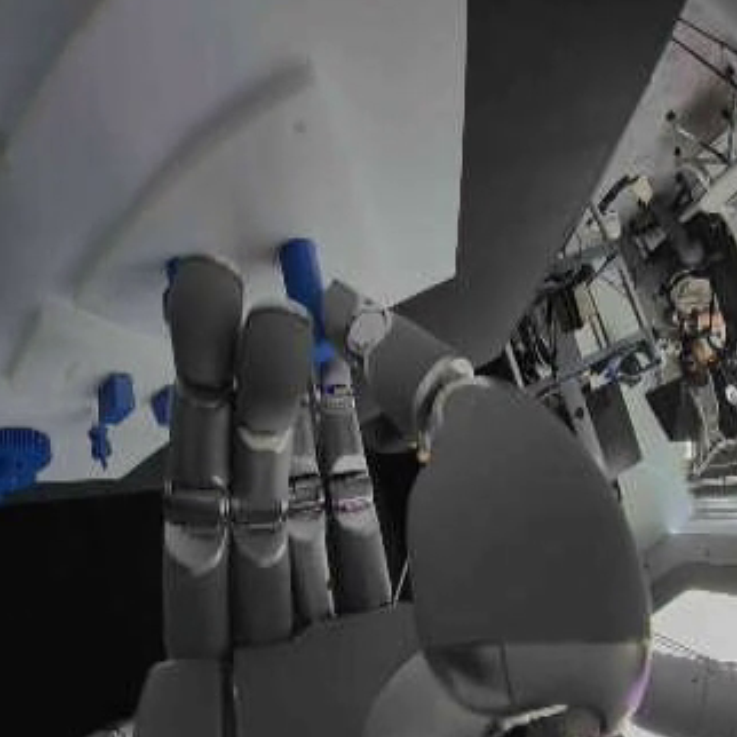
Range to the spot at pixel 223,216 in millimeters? 102 millimeters
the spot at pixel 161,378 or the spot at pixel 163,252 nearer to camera the spot at pixel 163,252
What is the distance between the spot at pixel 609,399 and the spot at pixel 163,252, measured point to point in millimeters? 1405 millimeters
